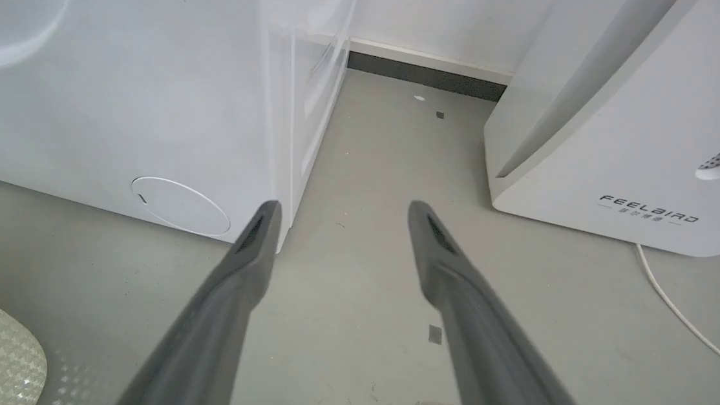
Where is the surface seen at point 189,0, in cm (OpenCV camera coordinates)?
(-9.2, -11.0, 16.1)

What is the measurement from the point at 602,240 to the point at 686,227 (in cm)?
10.6

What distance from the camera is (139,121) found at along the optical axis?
244 mm

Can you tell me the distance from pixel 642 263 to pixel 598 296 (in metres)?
0.12

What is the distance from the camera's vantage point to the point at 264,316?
38.3 centimetres

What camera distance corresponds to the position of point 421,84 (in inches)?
28.88

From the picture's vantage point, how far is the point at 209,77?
19.9 cm

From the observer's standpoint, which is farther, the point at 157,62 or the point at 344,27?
the point at 344,27

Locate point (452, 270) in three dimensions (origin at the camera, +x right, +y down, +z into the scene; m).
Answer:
(0.023, 0.017, 0.083)

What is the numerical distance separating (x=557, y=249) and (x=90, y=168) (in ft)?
2.10

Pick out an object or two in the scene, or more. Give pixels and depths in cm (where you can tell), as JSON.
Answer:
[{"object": "white cord", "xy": [678, 315]}, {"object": "washing machine", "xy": [120, 92], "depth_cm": 22.0}, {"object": "white FEELBIRD appliance", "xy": [637, 156], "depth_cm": 38.6}]

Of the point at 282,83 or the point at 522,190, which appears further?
the point at 522,190

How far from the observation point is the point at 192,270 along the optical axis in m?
0.40

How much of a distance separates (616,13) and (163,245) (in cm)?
58.2

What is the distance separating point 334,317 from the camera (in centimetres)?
39.9

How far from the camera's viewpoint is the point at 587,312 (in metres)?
0.46

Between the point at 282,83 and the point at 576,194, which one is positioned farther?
the point at 576,194

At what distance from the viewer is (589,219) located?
0.50 metres
